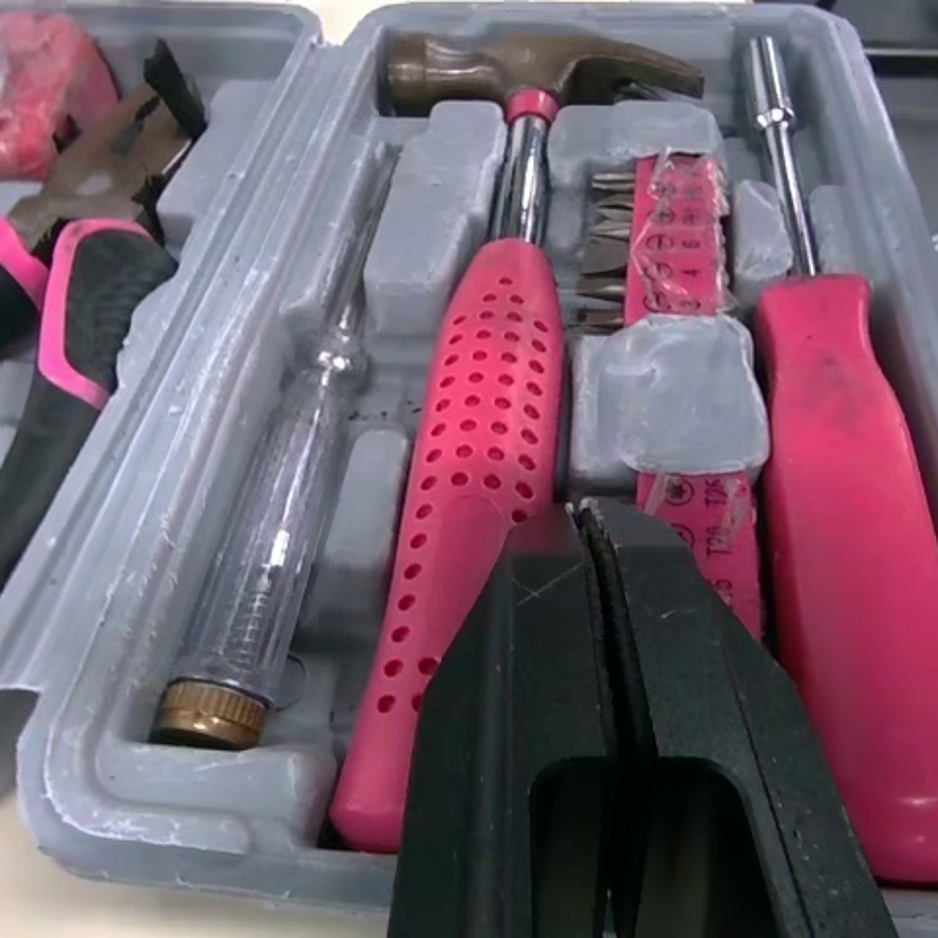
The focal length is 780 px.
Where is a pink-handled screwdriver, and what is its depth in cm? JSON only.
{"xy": [854, 509], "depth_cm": 9.9}
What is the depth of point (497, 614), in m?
0.070
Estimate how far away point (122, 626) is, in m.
0.092
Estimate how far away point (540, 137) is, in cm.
16.2
